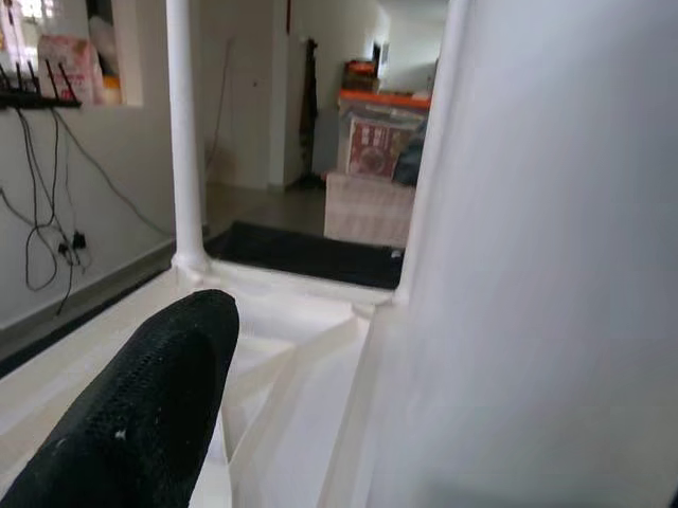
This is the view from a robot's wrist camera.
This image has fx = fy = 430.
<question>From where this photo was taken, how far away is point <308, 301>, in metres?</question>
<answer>0.535 metres</answer>
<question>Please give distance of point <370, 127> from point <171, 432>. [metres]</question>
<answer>1.279 metres</answer>
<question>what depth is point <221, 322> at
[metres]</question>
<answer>0.087 metres</answer>
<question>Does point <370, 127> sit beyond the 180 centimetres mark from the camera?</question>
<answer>no</answer>
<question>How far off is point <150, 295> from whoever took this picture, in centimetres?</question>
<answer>51.7 centimetres</answer>
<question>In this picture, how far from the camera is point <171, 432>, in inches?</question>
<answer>2.6 inches</answer>
